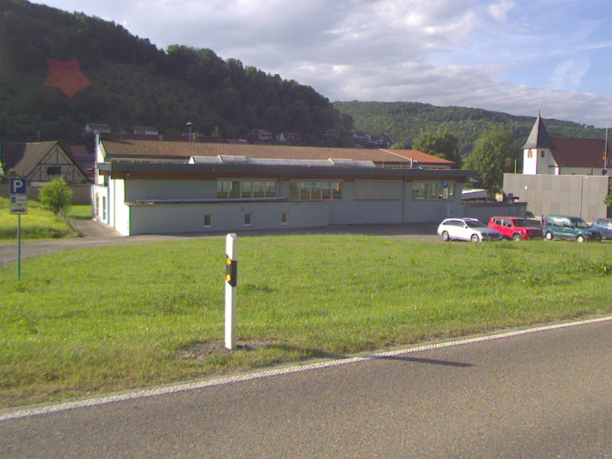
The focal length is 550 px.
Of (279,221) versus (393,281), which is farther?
(279,221)

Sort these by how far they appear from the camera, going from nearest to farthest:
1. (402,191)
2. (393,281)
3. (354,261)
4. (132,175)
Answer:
(393,281) < (354,261) < (132,175) < (402,191)

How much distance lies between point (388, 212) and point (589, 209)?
25.0m

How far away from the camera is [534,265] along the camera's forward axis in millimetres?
15007

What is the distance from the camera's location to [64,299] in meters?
9.91

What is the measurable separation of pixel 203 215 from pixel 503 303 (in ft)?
111

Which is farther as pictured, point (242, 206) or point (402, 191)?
point (402, 191)

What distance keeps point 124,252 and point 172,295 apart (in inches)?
457

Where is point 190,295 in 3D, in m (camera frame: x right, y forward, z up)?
(-2.24, 10.82, -1.23)

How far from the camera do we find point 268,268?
1582 cm

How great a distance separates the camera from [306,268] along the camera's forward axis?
1508 cm

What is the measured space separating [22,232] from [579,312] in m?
34.1

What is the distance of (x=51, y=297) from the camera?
33.2ft

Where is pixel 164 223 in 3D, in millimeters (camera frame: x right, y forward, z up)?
(-9850, 38412, 429)

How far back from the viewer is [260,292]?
37.0 ft

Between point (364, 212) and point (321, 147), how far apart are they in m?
23.7

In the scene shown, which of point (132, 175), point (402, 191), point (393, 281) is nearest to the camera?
point (393, 281)

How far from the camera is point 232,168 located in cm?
4284

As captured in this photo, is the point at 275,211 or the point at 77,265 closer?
the point at 77,265

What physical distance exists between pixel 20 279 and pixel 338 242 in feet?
51.2

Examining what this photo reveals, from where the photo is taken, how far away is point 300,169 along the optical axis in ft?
149

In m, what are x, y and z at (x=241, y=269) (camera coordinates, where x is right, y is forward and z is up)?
(-1.79, 15.37, -1.05)

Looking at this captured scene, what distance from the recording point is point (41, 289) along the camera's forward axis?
11504mm
